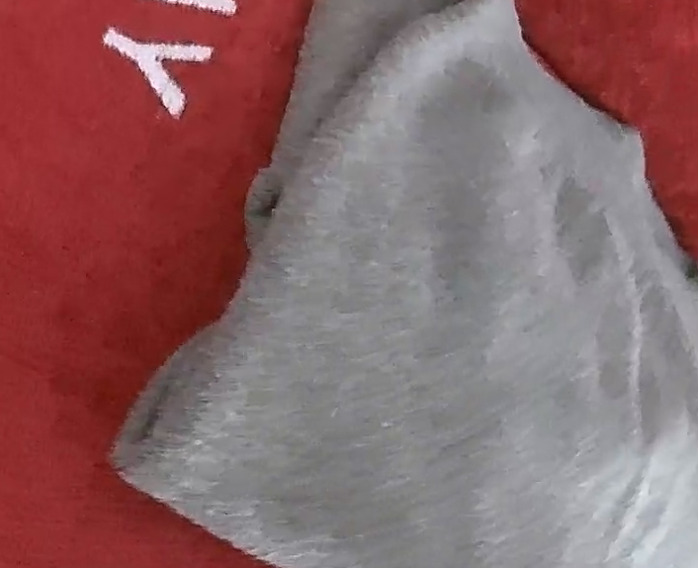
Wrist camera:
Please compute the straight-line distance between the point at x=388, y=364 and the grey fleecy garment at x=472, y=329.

4.4 cm

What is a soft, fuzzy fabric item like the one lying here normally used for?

Keeping someone warm

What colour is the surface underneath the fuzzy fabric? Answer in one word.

Red

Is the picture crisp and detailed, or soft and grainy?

The picture is rather soft and smudgy, with fine detail blurred.

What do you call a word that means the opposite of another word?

An antonym

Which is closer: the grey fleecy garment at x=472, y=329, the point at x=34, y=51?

the point at x=34, y=51

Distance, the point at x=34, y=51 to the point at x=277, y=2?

10.1 cm

